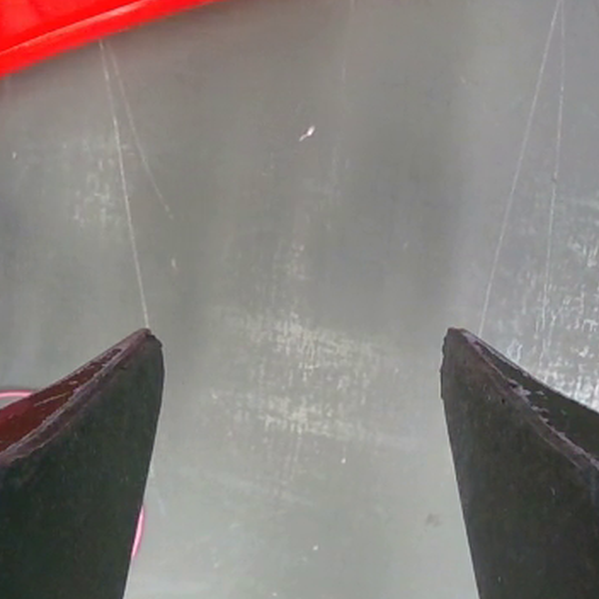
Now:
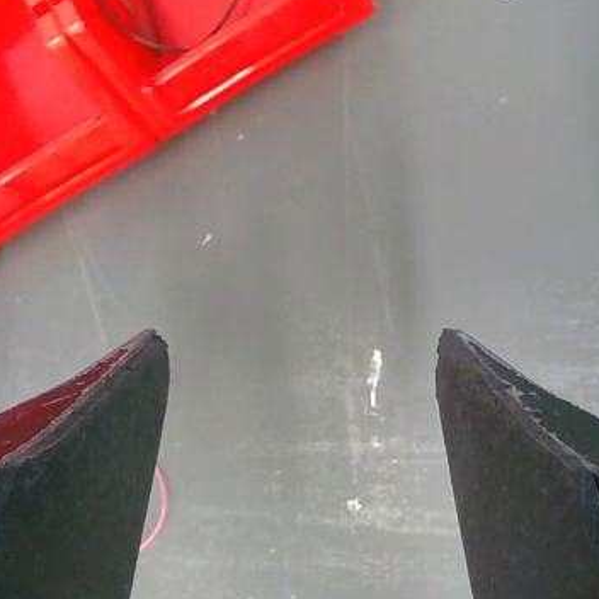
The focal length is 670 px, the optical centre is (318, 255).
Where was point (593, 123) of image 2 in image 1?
out of view
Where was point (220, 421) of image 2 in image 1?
[276, 382]
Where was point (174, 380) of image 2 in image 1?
[222, 316]
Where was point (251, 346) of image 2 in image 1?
[340, 297]
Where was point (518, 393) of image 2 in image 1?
on the gripper
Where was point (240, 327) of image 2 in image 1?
[330, 268]
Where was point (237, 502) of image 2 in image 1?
[279, 485]
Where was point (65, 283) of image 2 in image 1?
[87, 148]
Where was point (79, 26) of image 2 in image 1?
out of view
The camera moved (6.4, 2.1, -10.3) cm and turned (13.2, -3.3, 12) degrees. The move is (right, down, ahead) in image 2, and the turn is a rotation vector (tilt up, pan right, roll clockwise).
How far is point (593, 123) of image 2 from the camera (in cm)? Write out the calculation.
Match in image 1: out of view, so can't triangulate
Depth by eye ≈ 30.2 cm
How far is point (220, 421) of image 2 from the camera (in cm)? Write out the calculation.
Match in image 1: (276, 382)
Lens distortion: small
Without the rotation = (276, 382) rotated by (-13.2, 3.3, -12) degrees = (359, 553)
Shift in x = 359 - 220 = 139 px
Pixels from centre = 359 - 318 = 41 px
Depth = (focal length * move right - pixels from centre * move ahead) / shift = (670 * 6.4 - 41 * (-10.3)) / 139 = (4288 - (-422.3)) / 139 = 4710.3 / 139 = 33.9 cm
